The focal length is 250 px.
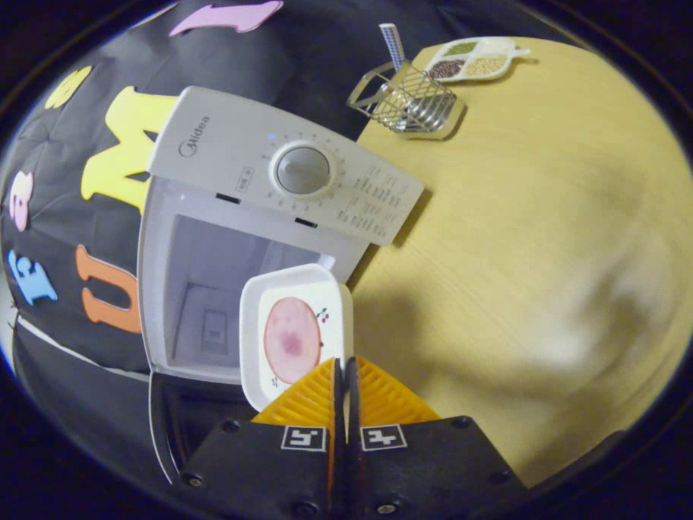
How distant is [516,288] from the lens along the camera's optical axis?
14.0cm

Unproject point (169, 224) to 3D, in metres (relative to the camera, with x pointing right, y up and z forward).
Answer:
(-0.163, 0.038, 0.179)

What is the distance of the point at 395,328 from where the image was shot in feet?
0.75

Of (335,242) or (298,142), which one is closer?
(298,142)

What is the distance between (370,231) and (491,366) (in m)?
0.17

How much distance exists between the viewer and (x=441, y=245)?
21.1cm

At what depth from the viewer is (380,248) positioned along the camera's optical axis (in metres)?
0.28

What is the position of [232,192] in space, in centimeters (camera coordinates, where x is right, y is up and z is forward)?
(-8.3, 5.7, 15.9)

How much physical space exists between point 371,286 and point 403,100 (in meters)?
0.28

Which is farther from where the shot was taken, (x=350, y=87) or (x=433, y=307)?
(x=350, y=87)

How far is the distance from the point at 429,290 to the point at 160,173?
24.9cm

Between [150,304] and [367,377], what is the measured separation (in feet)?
0.86

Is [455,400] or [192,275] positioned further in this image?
[192,275]

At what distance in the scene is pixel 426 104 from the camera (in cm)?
22.3

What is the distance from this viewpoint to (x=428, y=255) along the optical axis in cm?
22.1

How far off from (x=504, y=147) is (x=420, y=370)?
241mm

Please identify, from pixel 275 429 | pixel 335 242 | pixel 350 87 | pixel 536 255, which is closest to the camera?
pixel 275 429

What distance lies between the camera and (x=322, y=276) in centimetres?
17.1

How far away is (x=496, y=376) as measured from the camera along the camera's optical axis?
0.421 feet

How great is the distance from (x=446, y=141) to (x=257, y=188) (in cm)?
21.0

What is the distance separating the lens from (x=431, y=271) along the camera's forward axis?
213 millimetres

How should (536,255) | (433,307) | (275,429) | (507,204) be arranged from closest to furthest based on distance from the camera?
(275,429)
(536,255)
(507,204)
(433,307)

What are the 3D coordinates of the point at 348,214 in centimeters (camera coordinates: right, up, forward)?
(0.2, 4.5, 20.5)
